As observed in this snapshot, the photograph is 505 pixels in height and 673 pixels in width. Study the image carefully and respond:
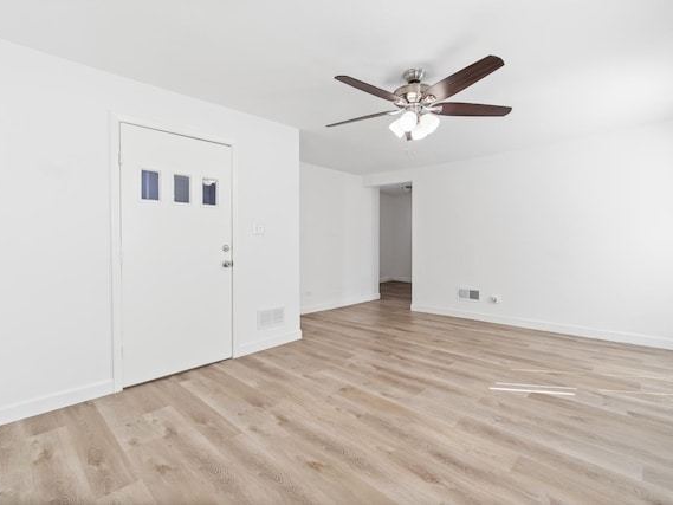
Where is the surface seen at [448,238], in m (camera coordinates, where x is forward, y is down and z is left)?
(5.08, -0.23, -1.84)

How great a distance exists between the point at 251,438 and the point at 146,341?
4.51 ft

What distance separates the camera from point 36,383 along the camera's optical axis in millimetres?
2176

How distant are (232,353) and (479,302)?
3.61 m

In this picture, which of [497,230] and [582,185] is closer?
[582,185]

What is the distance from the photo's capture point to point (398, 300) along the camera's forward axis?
247 inches

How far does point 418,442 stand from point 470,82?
2.21m

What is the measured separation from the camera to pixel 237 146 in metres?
3.21

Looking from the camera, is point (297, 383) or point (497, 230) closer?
point (297, 383)

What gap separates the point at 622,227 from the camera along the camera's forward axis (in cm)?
362

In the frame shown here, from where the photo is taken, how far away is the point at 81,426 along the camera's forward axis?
204cm

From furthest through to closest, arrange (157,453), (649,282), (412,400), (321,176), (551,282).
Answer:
(321,176) > (551,282) > (649,282) > (412,400) > (157,453)

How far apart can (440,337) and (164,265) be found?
314cm

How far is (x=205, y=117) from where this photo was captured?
299cm

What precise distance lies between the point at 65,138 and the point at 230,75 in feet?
4.17

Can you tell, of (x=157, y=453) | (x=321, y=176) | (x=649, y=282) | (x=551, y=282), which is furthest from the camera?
(x=321, y=176)

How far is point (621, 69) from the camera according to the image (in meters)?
2.31

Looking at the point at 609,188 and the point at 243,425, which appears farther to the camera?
the point at 609,188

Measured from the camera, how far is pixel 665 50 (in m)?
2.07

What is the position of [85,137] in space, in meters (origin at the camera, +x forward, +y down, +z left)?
(2.38, -0.86, 1.87)

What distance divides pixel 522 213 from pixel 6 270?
5.32 metres

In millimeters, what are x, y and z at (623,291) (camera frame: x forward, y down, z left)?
(3619, 459, -3382)

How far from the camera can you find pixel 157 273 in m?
2.72
